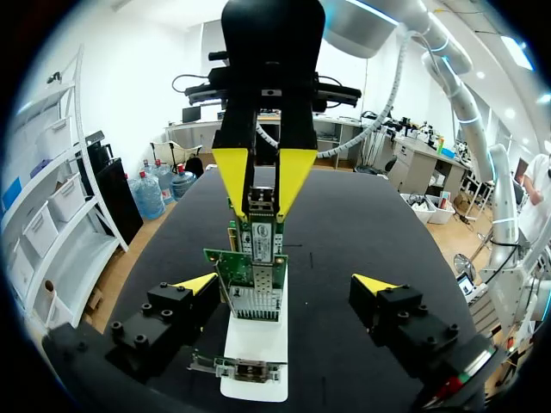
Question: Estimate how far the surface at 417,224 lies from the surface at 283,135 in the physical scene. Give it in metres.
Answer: 0.474

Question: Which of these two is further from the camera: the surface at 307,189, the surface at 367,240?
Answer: surface at 307,189

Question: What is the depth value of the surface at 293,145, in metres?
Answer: 0.124

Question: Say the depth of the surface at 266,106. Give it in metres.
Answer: 0.146

